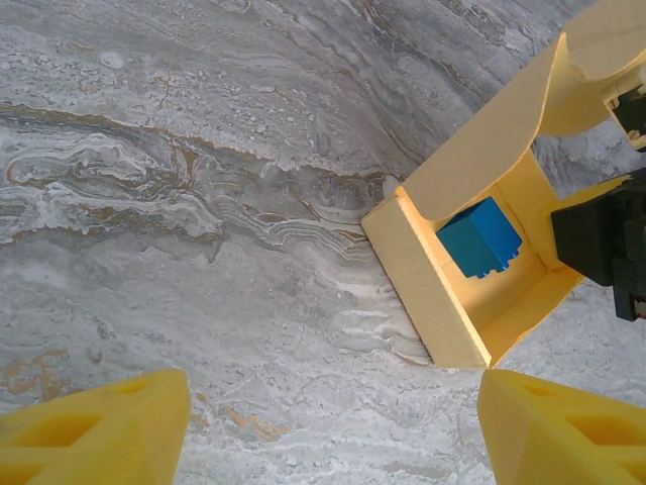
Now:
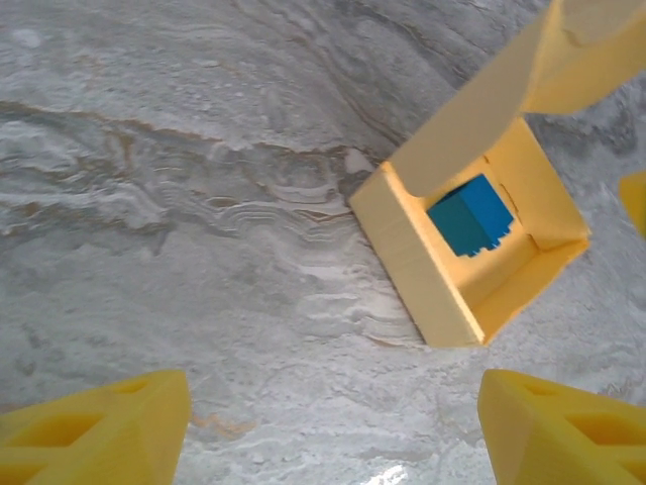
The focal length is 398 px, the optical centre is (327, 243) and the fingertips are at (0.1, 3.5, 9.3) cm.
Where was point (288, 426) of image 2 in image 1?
[320, 433]
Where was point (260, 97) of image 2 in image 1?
[309, 123]
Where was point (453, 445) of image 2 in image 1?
[471, 466]
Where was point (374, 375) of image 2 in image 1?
[401, 391]
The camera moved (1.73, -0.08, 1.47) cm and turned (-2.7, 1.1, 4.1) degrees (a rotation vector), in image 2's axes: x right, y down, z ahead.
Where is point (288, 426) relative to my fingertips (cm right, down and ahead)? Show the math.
Same point in image 1: (320, 433)
Lens distortion: small
Corrected for the turn = (320, 433) rotated by (2.7, -1.1, -4.1) degrees = (325, 411)
Shift in x = 325 - 288 = 37 px
Pixels from centre = 325 - 327 = -2 px
Depth = (focal length * move right - pixels from centre * move ahead) / shift = (398 * 1.73 - (-2) * 1.47) / 37 = (688.54 - (-2.94)) / 37 = 691.48 / 37 = 18.7 cm
Right of the camera = (x - centre x) * depth / focal length = (288 - 327) * 18.7 / 398 = -1.8 cm
Down from the camera = (y - centre y) * depth / focal length = (426 - 243) * 18.7 / 398 = 8.6 cm
Offset = (right, down, depth) - fingertips = (-1.8, 8.6, 18.7) - (0.1, 3.5, 9.3) = (-1.9, 5.1, 9.4) cm
Between the fingers? no
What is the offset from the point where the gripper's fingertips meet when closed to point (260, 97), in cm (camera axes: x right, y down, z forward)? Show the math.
Same point in image 1: (309, 123)
Lens distortion: small
Corrected for the turn = (309, 123) rotated by (2.7, -1.1, -4.1) degrees = (292, 104)
Shift in x = 292 - 260 = 32 px
Pixels from centre = 292 - 327 = -35 px
Depth = (focal length * move right - pixels from centre * move ahead) / shift = (398 * 1.73 - (-35) * 1.47) / 32 = (688.54 - (-51.45)) / 32 = 739.99 / 32 = 23.1 cm
Right of the camera = (x - centre x) * depth / focal length = (260 - 327) * 23.1 / 398 = -3.9 cm
Down from the camera = (y - centre y) * depth / focal length = (97 - 243) * 23.1 / 398 = -8.5 cm
Offset = (right, down, depth) - fingertips = (-3.9, -8.5, 23.1) - (0.1, 3.5, 9.3) = (-4.0, -12.0, 13.8) cm
Between the fingers? no
